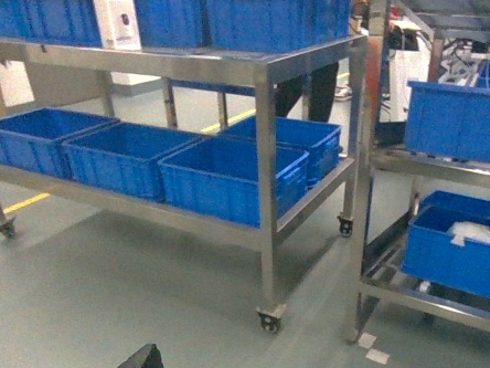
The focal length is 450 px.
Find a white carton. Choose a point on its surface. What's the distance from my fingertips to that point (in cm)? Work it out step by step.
Where the fingertips would meet: at (349, 350), depth ≈ 10.0 cm
White carton: at (114, 9), depth ≈ 136.1 cm
Forward = object depth − fingertip depth = 136.1 − 10.0 = 126.1 cm
Right of the fingertips ≈ -60.9 cm
Down from the fingertips ≈ -76.0 cm
Straight-line distance = √(forward² + right² + down²) = √(126.1² + (-60.9)² + (-76.0)²) = 159.3 cm
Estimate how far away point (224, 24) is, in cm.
142.8
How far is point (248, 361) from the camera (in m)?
1.455
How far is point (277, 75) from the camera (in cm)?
113.9
